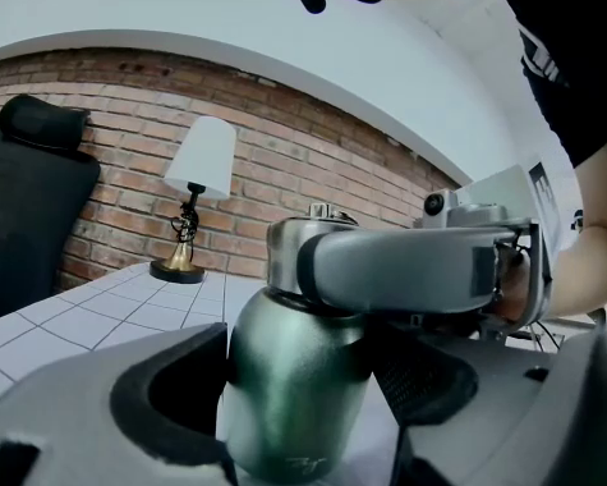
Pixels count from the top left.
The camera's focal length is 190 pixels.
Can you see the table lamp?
yep
